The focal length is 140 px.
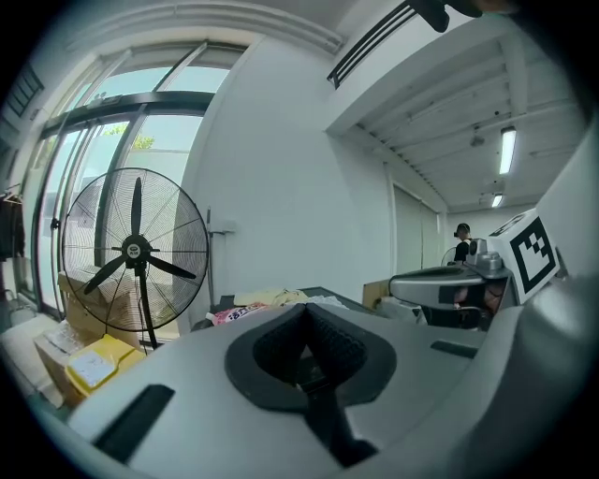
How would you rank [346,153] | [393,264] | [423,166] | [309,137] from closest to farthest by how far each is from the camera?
[309,137], [346,153], [393,264], [423,166]

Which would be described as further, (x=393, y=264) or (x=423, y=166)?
(x=423, y=166)

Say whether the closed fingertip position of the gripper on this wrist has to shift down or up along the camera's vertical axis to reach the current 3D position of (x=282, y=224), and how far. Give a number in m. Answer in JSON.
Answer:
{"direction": "up", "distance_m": 0.152}

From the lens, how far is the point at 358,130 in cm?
152.9

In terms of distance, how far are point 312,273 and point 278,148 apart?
3.665 ft

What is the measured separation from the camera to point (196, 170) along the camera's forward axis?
80.8 centimetres

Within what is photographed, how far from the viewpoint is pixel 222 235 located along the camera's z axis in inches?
34.99

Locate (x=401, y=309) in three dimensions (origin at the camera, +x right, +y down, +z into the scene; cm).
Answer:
(107.4, 77.6, 123.0)

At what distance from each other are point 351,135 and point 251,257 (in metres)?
1.802

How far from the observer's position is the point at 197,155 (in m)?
0.808

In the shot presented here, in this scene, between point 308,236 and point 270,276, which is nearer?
point 270,276

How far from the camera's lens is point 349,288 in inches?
54.14

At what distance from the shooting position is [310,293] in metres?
0.769

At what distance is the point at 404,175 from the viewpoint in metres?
2.177

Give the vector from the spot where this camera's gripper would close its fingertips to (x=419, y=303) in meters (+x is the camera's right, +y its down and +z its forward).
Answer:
(0.116, 0.016, 0.003)

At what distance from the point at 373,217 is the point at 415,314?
3.855 feet

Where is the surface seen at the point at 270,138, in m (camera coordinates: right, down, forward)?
(-0.253, -0.844, 1.066)

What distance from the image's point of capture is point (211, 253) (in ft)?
2.745

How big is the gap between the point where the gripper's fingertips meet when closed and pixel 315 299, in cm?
54.8

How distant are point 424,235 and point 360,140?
298.9 centimetres

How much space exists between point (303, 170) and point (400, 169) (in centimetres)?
204.4

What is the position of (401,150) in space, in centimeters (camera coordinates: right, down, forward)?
(163.9, -141.5, 180.9)

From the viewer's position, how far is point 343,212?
4.527ft

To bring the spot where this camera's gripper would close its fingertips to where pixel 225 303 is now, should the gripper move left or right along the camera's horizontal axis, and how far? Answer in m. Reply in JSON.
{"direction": "left", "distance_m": 0.348}

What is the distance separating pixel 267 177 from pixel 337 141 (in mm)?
1005

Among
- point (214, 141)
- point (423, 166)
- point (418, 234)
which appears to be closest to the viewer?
point (214, 141)

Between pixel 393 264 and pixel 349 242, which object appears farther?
pixel 393 264
